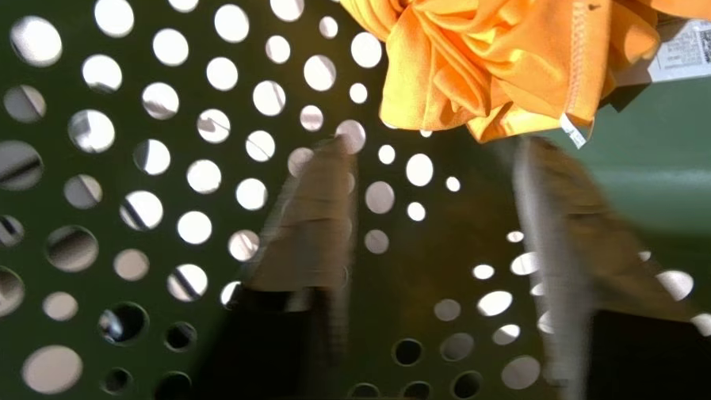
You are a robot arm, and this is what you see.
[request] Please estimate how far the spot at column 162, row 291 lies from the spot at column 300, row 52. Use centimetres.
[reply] 12.4 centimetres
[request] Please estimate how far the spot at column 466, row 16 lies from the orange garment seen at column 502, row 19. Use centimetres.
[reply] 1.7 centimetres
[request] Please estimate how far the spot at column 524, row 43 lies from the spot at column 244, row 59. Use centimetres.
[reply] 12.4 centimetres
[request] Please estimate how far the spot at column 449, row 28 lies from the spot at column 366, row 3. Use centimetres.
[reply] 4.1 centimetres
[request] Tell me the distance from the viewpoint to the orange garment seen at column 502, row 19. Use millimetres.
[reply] 196 millimetres
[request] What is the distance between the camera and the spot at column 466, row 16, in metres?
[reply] 0.208 metres
